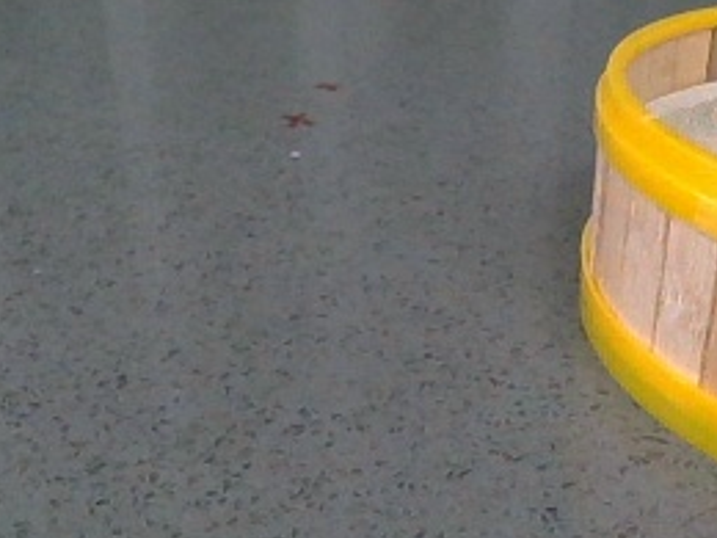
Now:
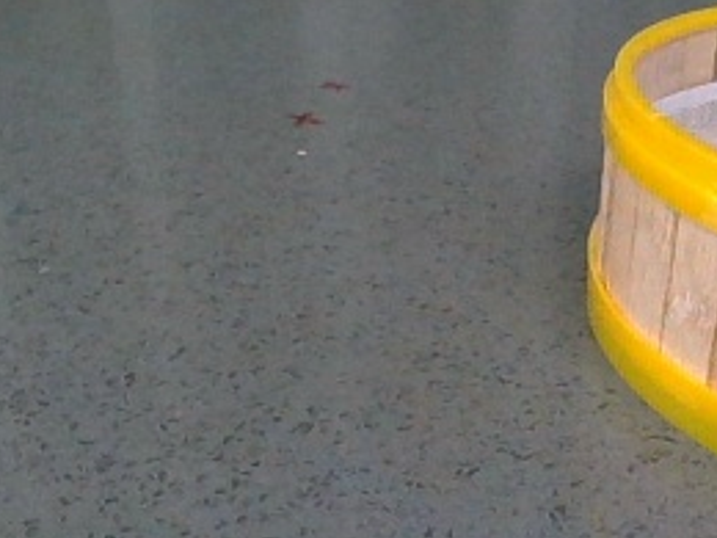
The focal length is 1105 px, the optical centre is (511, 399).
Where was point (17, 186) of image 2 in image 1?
[10, 187]
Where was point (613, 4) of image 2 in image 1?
[608, 5]
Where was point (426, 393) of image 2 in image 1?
[418, 394]
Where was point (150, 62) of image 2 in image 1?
[144, 63]
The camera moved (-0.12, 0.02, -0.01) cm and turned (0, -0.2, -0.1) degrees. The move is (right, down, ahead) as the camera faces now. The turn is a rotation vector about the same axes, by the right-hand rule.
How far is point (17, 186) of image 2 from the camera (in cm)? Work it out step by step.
Same point in image 1: (10, 187)
Lens distortion: small
Without the rotation = (10, 187) rotated by (0, 0.2, 0.1) degrees = (15, 186)
Shift in x = 15 − 17 = -2 px, too small to triangulate
Depth ≈ 37.5 cm
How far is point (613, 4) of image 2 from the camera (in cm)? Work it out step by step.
Same point in image 1: (608, 5)
Lens distortion: small
Without the rotation = (608, 5) rotated by (0, 0.2, 0.1) degrees = (613, 5)
Shift in y = 5 − 4 = 1 px, too small to triangulate
Depth ≈ 66.6 cm
